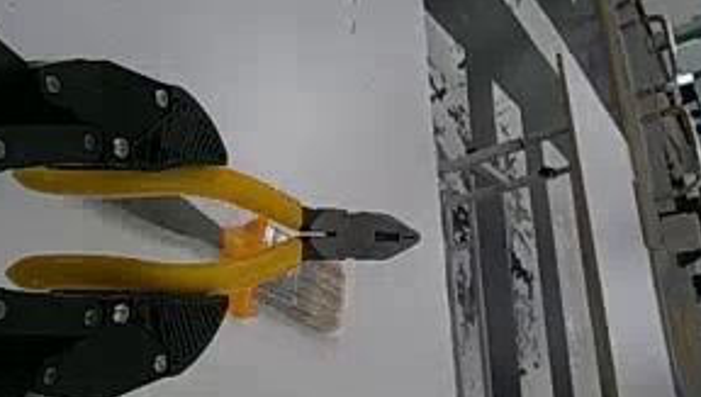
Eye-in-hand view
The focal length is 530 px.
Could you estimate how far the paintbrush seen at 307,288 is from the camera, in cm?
It's 36.6 centimetres away.
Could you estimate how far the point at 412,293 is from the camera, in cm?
It's 49.2 centimetres away.
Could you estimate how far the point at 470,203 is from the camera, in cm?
It's 188.2 centimetres away.
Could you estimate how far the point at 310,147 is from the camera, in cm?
It's 43.4 centimetres away.
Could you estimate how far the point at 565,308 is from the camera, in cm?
It's 308.6 centimetres away.
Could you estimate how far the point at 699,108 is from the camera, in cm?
It's 1052.0 centimetres away.
